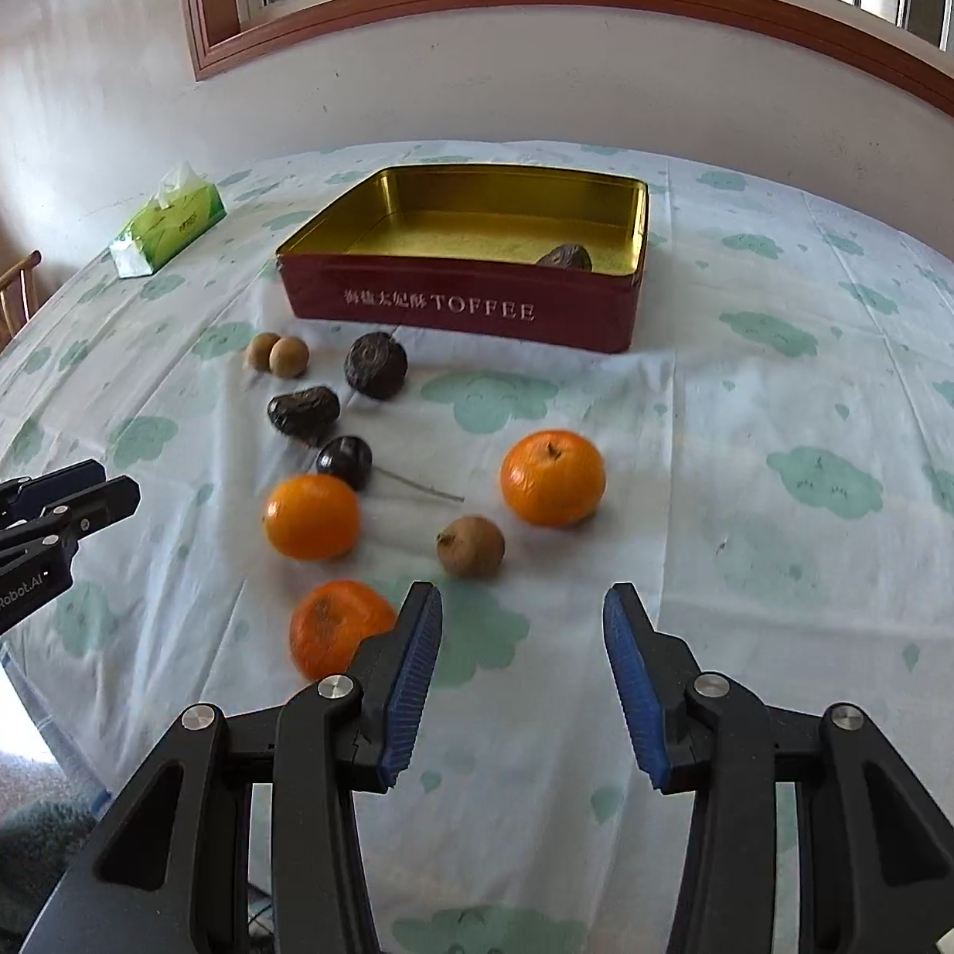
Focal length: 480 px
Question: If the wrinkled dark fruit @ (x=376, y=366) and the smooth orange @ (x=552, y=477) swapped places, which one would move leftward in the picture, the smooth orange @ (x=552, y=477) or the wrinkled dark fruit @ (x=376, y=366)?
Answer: the smooth orange

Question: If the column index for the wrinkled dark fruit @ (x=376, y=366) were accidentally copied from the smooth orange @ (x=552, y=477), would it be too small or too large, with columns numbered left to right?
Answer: too large

